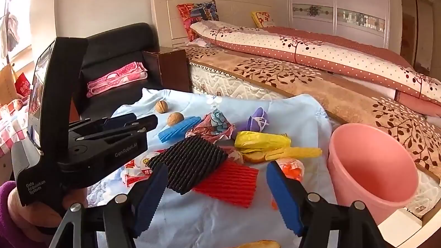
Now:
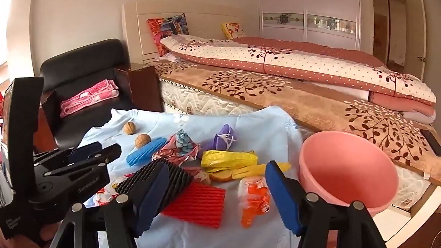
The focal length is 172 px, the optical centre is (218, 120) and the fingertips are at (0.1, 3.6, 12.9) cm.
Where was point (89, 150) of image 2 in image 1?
[124, 120]
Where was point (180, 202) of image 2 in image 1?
[213, 179]
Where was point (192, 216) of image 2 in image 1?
[224, 194]
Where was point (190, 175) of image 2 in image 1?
[225, 153]
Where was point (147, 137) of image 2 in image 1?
[180, 115]
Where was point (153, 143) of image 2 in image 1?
[187, 121]
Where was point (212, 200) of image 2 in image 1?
[245, 179]
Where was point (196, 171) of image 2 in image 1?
[230, 150]
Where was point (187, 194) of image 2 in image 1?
[220, 172]
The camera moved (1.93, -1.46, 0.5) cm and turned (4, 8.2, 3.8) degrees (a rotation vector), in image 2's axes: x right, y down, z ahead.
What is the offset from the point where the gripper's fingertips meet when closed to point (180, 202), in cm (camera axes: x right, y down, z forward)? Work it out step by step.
In image 1: (213, 179)
Lens distortion: too large to triangulate
Depth ≈ 20.8 cm
Right of the camera ≈ -5.1 cm
Down from the camera ≈ 10.9 cm
Offset = (right, down, depth) - fingertips = (-5.1, 10.9, 20.8) - (0.1, 3.6, 12.9) = (-5.2, 7.3, 7.9) cm
If I closed now, would that point be between the fingertips? no
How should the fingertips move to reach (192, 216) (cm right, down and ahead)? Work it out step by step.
In image 1: (224, 194)
Lens distortion: too large to triangulate
Depth ≈ 19.7 cm
Right of the camera ≈ -3.3 cm
Down from the camera ≈ 12.4 cm
Offset = (right, down, depth) - fingertips = (-3.3, 12.4, 19.7) - (0.1, 3.6, 12.9) = (-3.4, 8.8, 6.8) cm
If I closed now, would that point be between the fingertips? no
